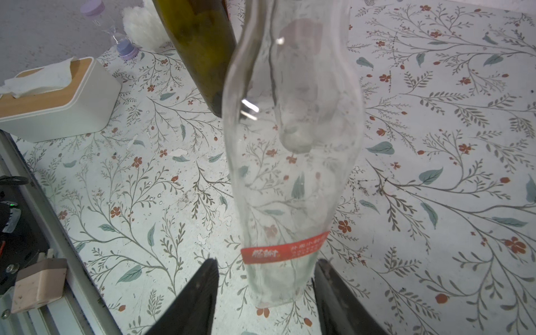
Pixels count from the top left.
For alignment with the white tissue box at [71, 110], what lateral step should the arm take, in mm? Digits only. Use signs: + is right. -331
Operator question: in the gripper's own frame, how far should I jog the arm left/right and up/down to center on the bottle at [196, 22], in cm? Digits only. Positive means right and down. -7.7, -12.5
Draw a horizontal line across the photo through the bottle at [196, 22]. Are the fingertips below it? yes
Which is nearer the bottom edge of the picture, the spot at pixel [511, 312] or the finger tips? the spot at pixel [511, 312]
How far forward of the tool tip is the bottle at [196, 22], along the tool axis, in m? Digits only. 0.181
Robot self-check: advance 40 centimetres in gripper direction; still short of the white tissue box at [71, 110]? no
